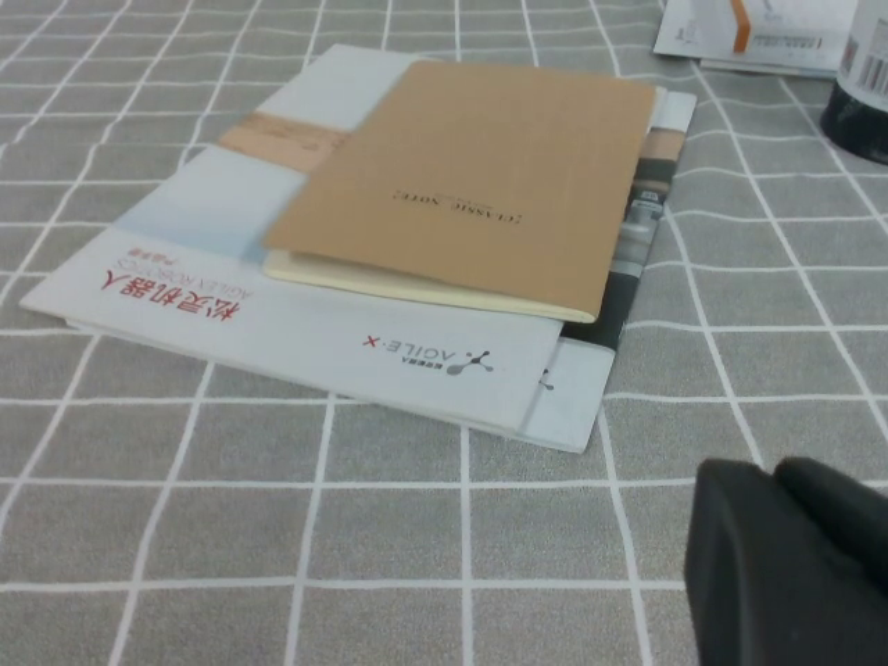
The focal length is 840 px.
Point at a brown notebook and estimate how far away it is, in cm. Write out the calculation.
Position in the image: (482, 181)
Endpoints: (342, 145), (623, 209)
Span in pixels = sqrt((623 - 342)^2 + (209 - 145)^2) = 288 px
Physical span: about 14.1 cm
Depth = focal length * physical span / span in pixels = 840 * 14.1 / 288 = 41.1 cm
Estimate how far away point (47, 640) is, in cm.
23.7
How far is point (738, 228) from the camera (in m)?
0.380
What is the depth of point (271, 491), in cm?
27.4
